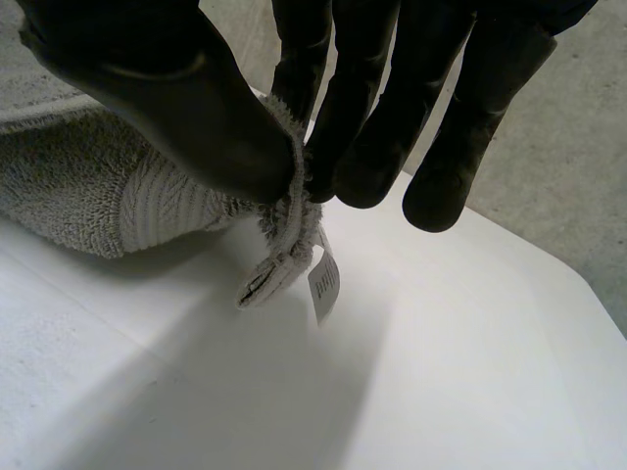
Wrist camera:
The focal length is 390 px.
The estimated depth of the spot at pixel (229, 312) from the camera is 19 centimeters.
From where the picture was taken, the counter @ (441, 372) is about 23 centimeters away.
Relative to the camera, the spot at pixel (323, 351) sits at a depth of 20 centimeters.
